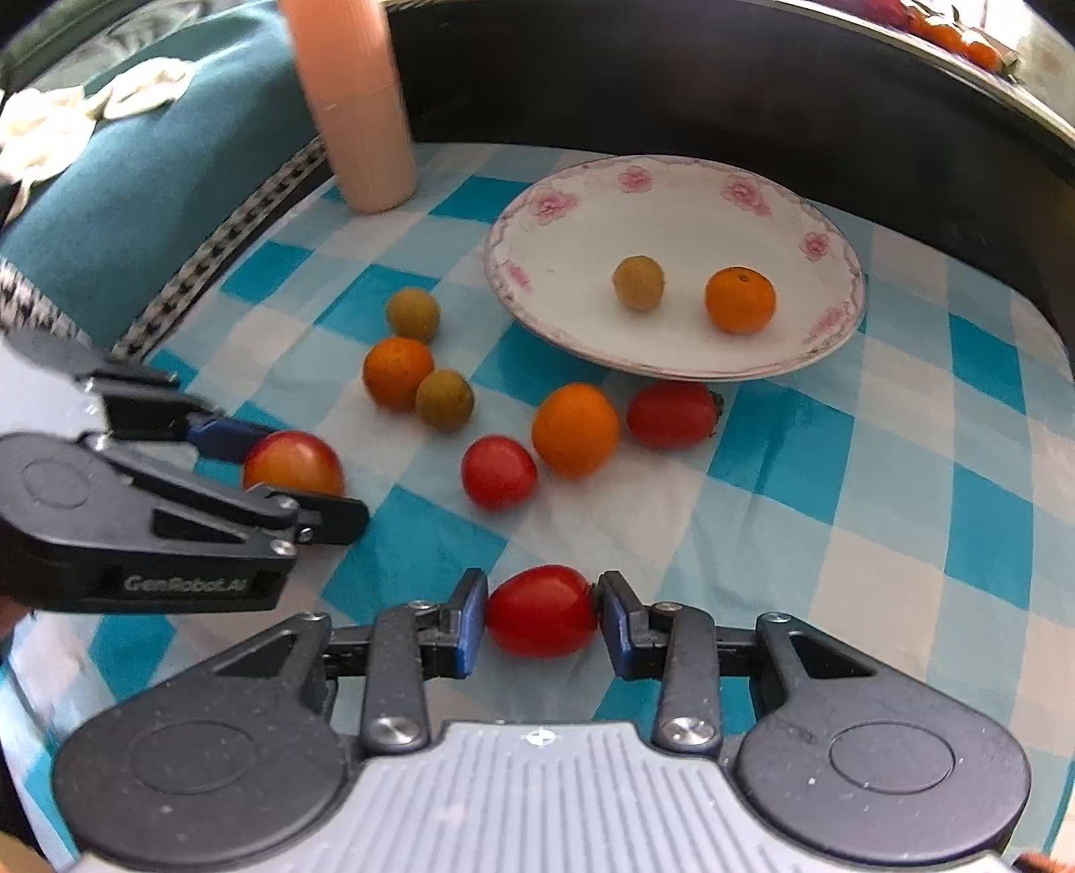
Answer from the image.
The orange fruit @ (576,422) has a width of 32 mm.
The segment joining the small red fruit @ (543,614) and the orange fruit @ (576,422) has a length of 73 mm.
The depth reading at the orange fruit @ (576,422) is 177 mm.
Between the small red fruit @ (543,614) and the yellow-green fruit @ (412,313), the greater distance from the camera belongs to the yellow-green fruit.
